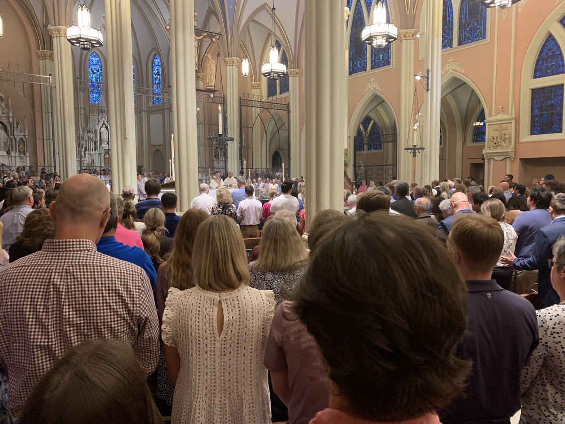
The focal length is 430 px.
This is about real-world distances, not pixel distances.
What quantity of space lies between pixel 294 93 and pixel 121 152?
525 inches

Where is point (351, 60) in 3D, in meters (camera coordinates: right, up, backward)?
(3.17, 7.00, -20.11)

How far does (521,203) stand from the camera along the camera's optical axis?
6000mm

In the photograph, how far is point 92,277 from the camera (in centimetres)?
168

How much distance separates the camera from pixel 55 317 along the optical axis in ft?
5.43

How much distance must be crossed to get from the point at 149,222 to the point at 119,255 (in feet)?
3.91

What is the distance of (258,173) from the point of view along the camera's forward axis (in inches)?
950

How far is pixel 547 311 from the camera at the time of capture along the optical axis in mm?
1812

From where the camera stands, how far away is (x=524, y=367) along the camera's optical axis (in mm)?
1845

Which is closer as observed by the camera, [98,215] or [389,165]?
[98,215]

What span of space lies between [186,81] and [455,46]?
12186mm

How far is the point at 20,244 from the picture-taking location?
8.84ft

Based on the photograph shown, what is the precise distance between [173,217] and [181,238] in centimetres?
232

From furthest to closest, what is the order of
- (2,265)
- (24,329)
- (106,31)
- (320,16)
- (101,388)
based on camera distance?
(106,31), (320,16), (2,265), (24,329), (101,388)

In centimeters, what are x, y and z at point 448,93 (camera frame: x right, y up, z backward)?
(732, 523, -1919)

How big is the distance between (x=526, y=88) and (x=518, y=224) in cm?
1172

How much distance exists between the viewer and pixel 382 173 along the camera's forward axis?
2077 centimetres

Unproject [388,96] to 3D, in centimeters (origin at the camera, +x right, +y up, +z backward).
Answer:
(438, 477, -1803)

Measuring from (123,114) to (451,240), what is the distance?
8322mm

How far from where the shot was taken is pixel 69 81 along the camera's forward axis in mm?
14125

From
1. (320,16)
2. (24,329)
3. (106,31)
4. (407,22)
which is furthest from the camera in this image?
(407,22)

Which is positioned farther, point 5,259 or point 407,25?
point 407,25
